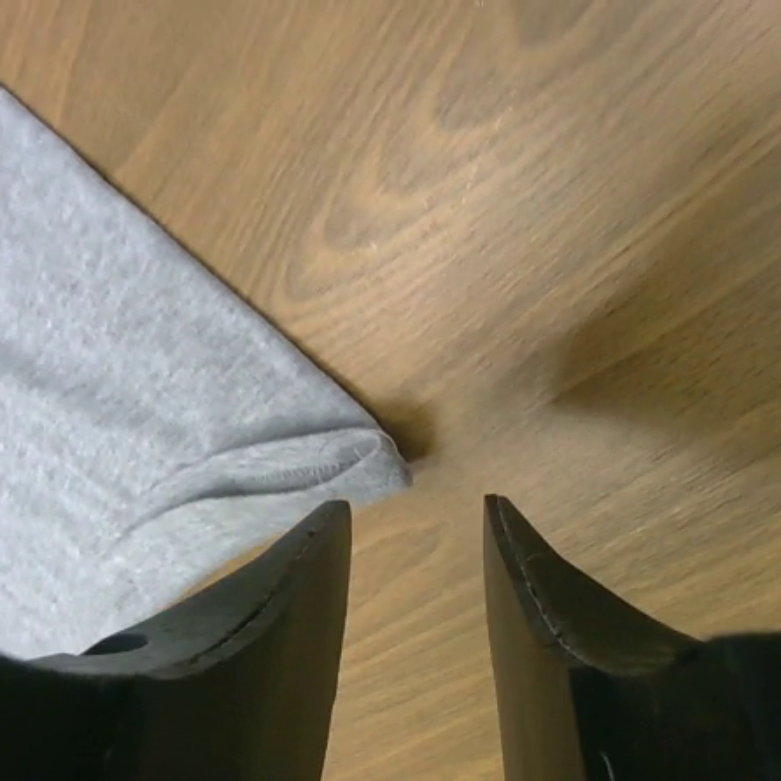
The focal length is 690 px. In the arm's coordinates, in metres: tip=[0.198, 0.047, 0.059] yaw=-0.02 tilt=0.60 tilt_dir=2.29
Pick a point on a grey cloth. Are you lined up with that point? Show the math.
Grey cloth: at (98, 428)
Going straight down, the gripper lands at: (479, 442)
Error right in the image ≈ -0.138 m
Error up in the image ≈ -0.019 m (measured parallel to the ground, though from here the point appears above the landing spot)
Image right, in the arm's axes = (cos(yaw), sin(yaw)) = (cos(-0.02), sin(-0.02)) = (1.000, -0.020)
Image up, in the arm's axes = (-sin(yaw), cos(yaw)) = (0.020, 1.000)
Move = error right × image right + error up × image up = -0.138 × (1.000, -0.020) + (-0.019) × (0.020, 1.000) = (-0.138, -0.016) m
Goal = tip + move = (0.198, 0.047) + (-0.138, -0.016) = (0.060, 0.031) m
Length of the move = √((-0.138)² + (-0.016)²) = 0.139 m
Lined up (within 0.02 m)? 0.139 ≥ 0.02, so no
